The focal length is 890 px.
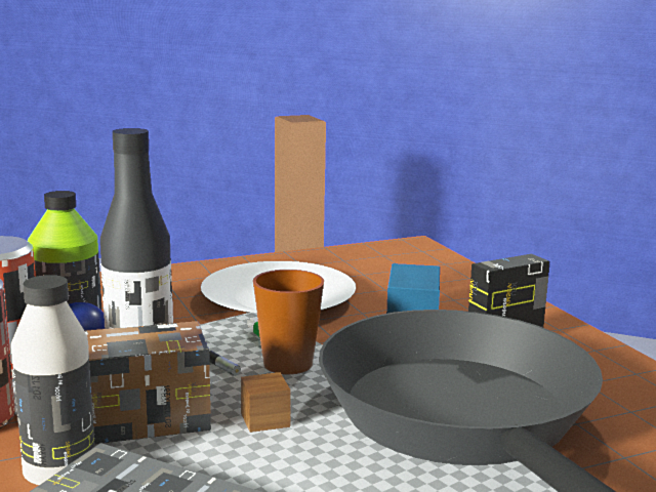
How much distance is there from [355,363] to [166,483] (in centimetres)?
25.7

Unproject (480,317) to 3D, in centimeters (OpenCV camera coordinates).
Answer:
(14.9, 7.0, 87.4)

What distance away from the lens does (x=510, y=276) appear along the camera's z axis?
882 mm

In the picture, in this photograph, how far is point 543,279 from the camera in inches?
35.66

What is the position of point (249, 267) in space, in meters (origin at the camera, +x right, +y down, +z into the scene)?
(-0.096, 0.026, 1.092)

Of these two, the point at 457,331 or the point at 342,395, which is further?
the point at 457,331

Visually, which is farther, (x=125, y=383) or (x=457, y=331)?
(x=457, y=331)

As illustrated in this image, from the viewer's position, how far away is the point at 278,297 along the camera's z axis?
2.647 ft

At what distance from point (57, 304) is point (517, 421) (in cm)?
38.5

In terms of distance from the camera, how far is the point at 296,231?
8.349 feet

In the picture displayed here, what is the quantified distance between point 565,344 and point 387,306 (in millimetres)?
183

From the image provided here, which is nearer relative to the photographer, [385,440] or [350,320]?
[385,440]

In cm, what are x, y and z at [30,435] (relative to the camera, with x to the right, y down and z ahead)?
(-21.4, 13.6, 64.3)

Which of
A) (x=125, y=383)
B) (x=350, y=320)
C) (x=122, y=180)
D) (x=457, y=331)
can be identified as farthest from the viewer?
(x=350, y=320)

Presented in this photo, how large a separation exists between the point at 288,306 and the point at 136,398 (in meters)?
0.167

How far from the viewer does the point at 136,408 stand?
710mm

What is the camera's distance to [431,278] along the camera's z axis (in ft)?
3.050

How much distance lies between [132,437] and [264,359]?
6.63 inches

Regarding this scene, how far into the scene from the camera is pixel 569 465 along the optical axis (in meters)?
0.580

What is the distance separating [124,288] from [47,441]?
6.34 inches

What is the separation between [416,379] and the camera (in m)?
0.824

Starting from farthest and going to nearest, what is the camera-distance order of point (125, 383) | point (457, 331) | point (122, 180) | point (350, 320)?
1. point (350, 320)
2. point (457, 331)
3. point (122, 180)
4. point (125, 383)

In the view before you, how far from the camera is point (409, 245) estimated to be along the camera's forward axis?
1242 mm
